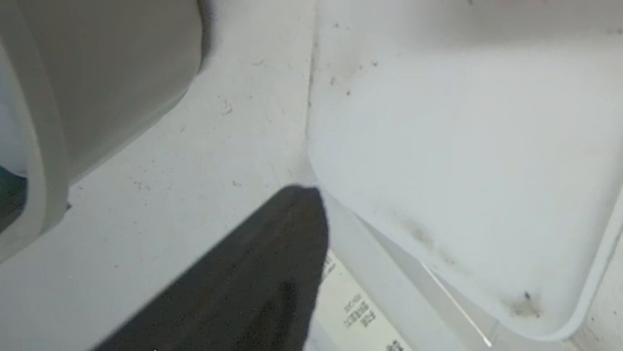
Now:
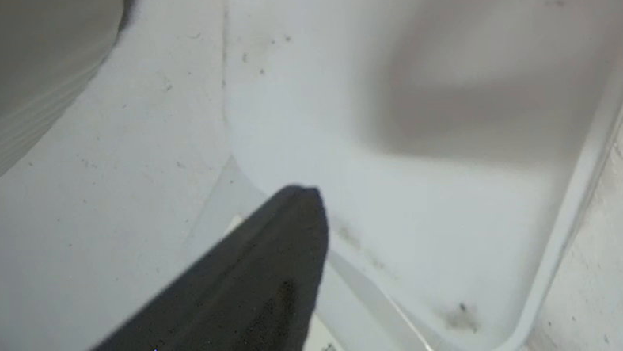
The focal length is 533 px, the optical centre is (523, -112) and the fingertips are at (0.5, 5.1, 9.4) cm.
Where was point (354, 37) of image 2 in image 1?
[429, 61]
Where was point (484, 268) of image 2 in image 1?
[546, 258]
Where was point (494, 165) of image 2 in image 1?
[552, 170]
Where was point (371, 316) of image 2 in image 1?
[435, 312]
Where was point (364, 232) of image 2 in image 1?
[437, 231]
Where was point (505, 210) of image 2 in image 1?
[561, 210]
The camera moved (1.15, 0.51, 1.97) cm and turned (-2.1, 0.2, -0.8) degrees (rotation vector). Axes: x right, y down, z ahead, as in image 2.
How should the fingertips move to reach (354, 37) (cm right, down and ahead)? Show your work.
Same point in image 1: (429, 61)
Lens distortion: small
Corrected for the turn = (429, 61) rotated by (2.1, -0.2, 0.8) degrees = (426, 38)
Shift in x = 426 − 354 = 72 px
Pixels from centre = 426 − 523 = -97 px
Depth = (focal length × move right − pixels from centre × move ahead) ÷ shift = (533 × 1.15 − (-97) × 1.97) ÷ 72 = (612.95 − (-191.09)) ÷ 72 = 804.04 ÷ 72 = 11.2 cm
Right of the camera ≈ -3.6 cm
Down from the camera ≈ 2.9 cm
From the fingertips = (right, down, depth) − fingertips = (-3.6, 2.9, 11.2) − (0.5, 5.1, 9.4) = (-4.1, -2.2, 1.8) cm
Would closing now pinch that exact spot? no
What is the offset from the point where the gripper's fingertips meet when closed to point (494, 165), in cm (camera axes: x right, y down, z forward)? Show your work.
Same point in image 1: (552, 170)
Lens distortion: small
Corrected for the turn = (552, 170) rotated by (2.1, -0.2, 0.8) degrees = (546, 146)
Shift in x = 546 − 494 = 52 px
Pixels from centre = 546 − 523 = 23 px
Depth = (focal length × move right − pixels from centre × move ahead) ÷ shift = (533 × 1.15 − 23 × 1.97) ÷ 52 = (612.95 − 45.31) ÷ 52 = 567.64 ÷ 52 = 10.9 cm
Right of the camera ≈ -0.6 cm
Down from the camera ≈ 5.3 cm
From the fingertips = (right, down, depth) − fingertips = (-0.6, 5.3, 10.9) − (0.5, 5.1, 9.4) = (-1.1, 0.2, 1.5) cm
Would closing now pinch that exact spot? maybe
